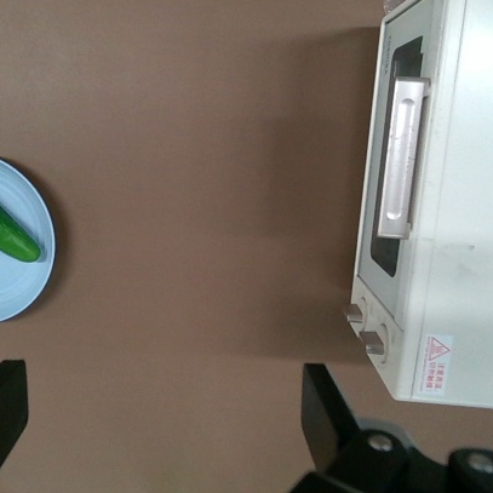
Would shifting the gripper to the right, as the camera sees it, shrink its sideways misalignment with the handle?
yes
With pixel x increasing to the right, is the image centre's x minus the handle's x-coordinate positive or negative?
negative
